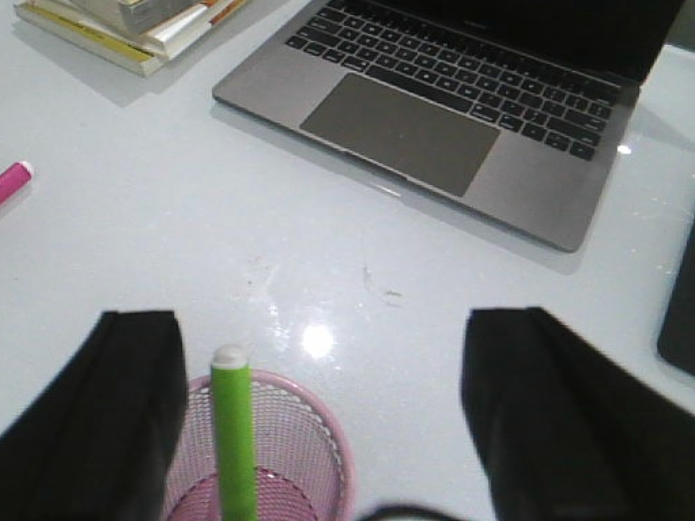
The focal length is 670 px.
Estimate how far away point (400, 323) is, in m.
0.414
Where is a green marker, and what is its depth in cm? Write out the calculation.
Location: (231, 372)
Edges: (215, 434), (251, 432)
Span in pixels = √((251 - 215)² + (434 - 432)²) = 36 px
True span ≈ 1.5 cm
Depth = focal length · true span / span in pixels = 670 · 1.5 / 36 = 27.9 cm
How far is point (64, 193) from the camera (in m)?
0.473
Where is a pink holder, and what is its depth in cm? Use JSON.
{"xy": [303, 453], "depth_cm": 29.8}
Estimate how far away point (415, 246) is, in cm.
45.6
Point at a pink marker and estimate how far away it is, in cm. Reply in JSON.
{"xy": [7, 184], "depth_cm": 45.8}
